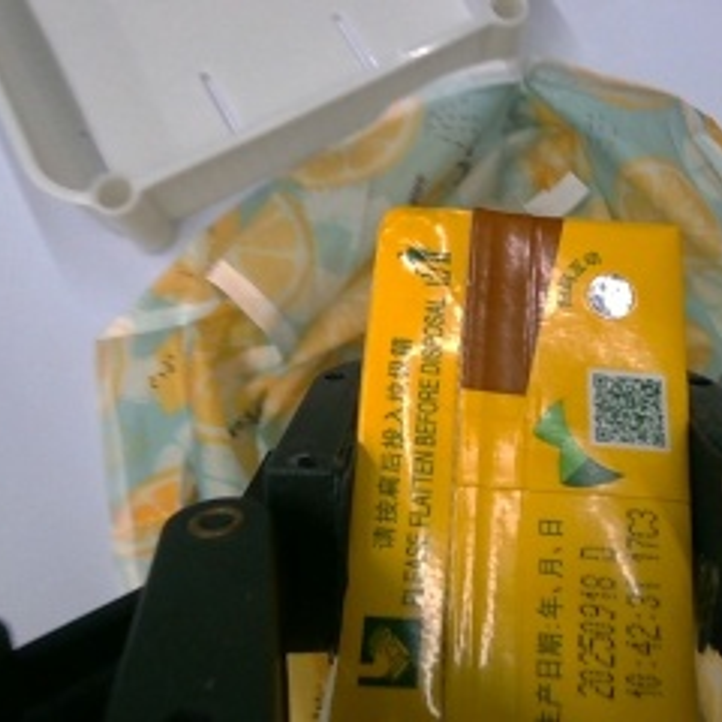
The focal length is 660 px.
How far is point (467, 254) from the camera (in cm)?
8.2
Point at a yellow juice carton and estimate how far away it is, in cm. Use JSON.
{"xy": [518, 606], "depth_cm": 7.1}
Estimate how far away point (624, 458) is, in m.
0.077
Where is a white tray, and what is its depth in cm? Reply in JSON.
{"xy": [166, 97], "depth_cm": 27.6}
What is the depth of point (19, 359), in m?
0.249
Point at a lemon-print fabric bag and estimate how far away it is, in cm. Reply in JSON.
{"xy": [503, 136], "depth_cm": 22.3}
